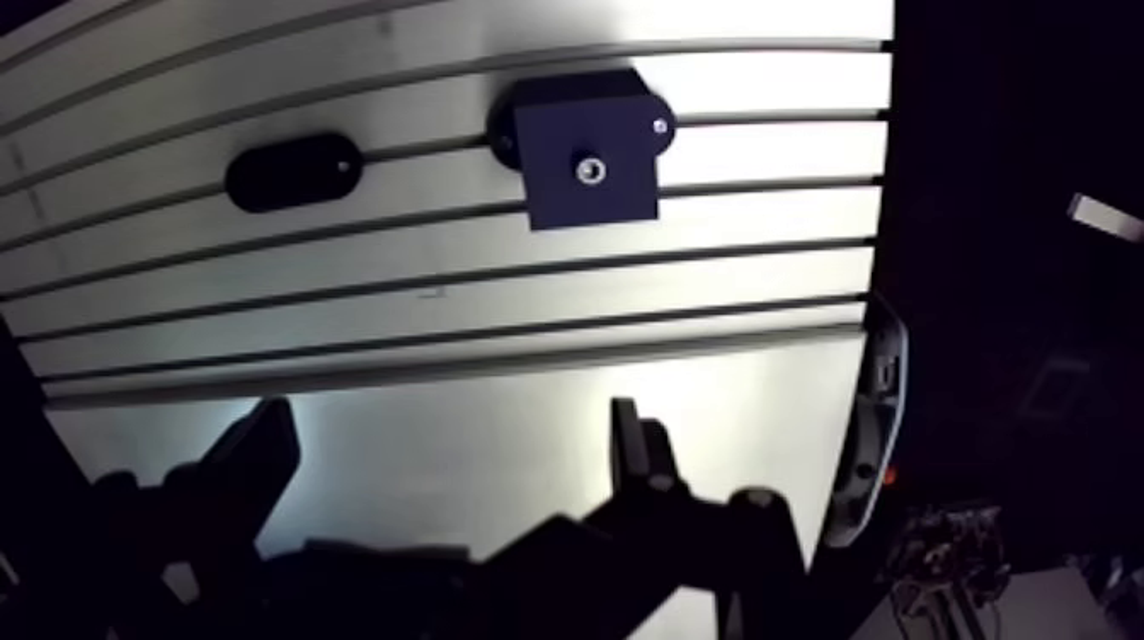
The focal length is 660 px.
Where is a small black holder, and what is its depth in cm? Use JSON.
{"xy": [581, 128], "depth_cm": 33.6}
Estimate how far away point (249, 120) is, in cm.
39.1
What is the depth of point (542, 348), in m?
0.504
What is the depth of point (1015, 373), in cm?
178.5
